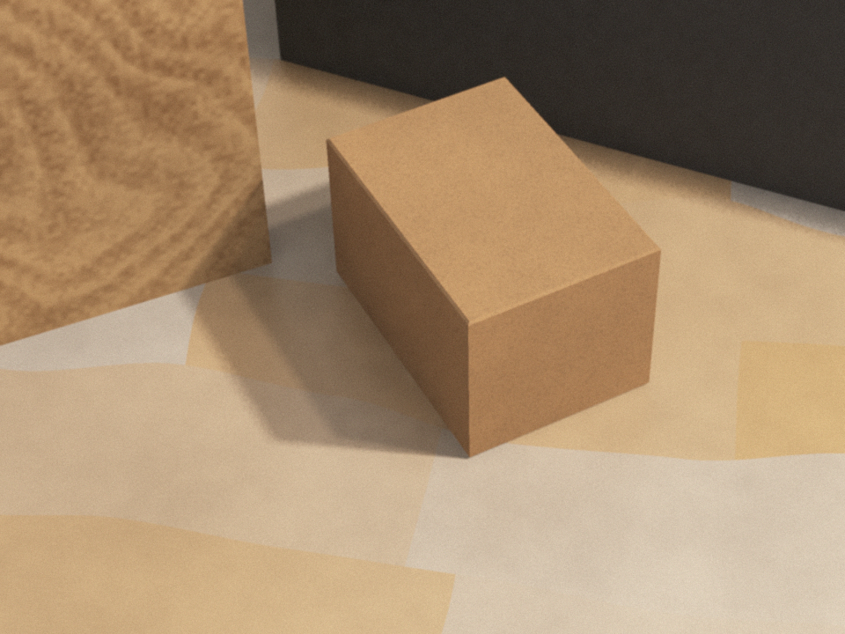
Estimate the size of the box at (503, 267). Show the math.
Physical size ≈ 11.0 cm
Opposite edges: (395, 115), (599, 402)
Size in pixels = √((599 − 395)² + (402 − 115)²) = 352 px
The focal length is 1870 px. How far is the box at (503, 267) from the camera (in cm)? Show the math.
Distance = focal length × physical size / size in pixels = 1870 × 11.0 / 352 = 58.4 cm
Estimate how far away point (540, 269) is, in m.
0.535
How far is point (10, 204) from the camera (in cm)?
56.4
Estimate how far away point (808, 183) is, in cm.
63.4
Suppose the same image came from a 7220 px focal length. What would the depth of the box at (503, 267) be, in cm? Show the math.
Distance = focal length × physical size / size in pixels = 7220 × 11.0 / 352 = 225.6 cm
